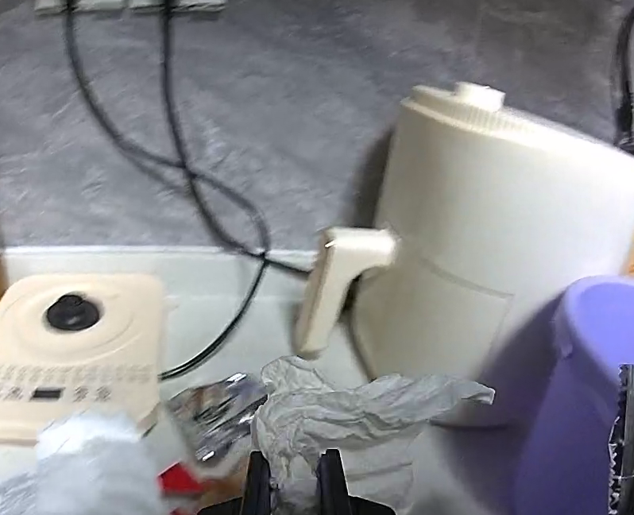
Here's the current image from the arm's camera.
From where the picture was taken, the point at [574, 29] is about 0.481 metres away.
The flat cream cooker near [64, 351] sits 0.360 metres from the camera.
The real-world distance between the flat cream cooker near [64, 351] and the point at [210, 176] is approximately 0.223 metres.
